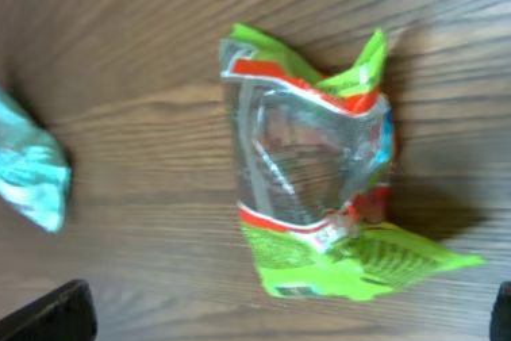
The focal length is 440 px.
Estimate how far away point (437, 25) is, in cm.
20.0
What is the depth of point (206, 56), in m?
0.275
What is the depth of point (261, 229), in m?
0.209
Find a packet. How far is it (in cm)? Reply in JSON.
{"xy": [311, 125], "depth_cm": 17.8}
